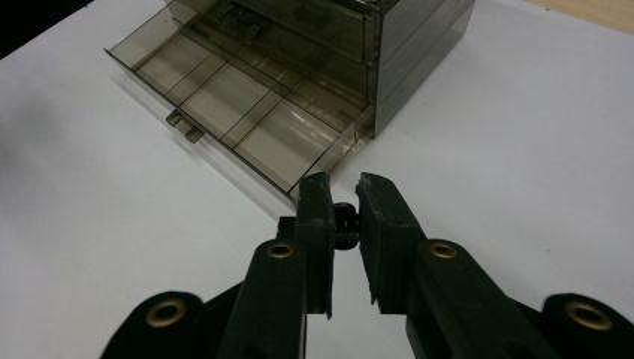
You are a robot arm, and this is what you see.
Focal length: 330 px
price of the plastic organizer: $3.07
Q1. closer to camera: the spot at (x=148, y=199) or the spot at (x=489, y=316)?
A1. spot at (x=489, y=316)

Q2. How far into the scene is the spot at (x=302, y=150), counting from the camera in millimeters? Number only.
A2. 236

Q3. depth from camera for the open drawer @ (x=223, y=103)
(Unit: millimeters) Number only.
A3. 267

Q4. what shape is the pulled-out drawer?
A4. it's a shallow rectangle.

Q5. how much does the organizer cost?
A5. $3.07

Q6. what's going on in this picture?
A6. a black robot gripper is held over a white surface, facing a see-through smoky plastic organizer with its bottom drawer pulled out.

